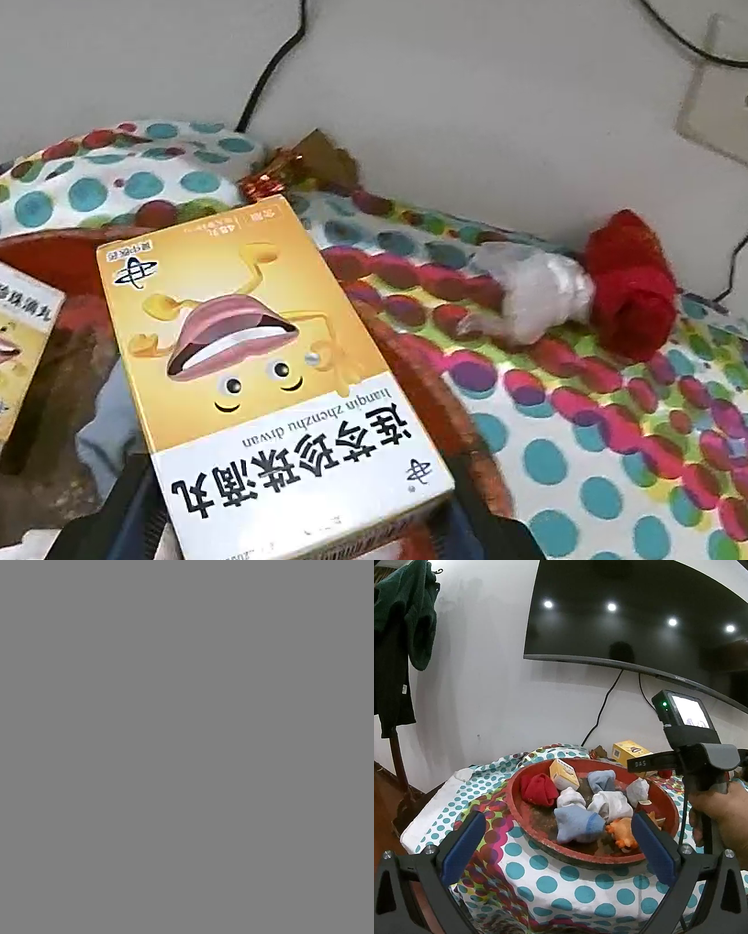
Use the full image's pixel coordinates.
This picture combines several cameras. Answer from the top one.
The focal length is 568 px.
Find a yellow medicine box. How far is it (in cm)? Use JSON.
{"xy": [261, 389], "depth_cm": 10.6}
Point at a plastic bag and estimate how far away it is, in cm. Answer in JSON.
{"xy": [527, 288], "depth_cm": 28.3}
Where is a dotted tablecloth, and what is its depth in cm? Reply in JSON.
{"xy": [666, 526], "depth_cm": 22.0}
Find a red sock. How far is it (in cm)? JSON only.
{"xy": [628, 280], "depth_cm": 27.8}
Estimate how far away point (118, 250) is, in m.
0.13
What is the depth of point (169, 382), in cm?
10.7
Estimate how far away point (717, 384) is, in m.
0.29
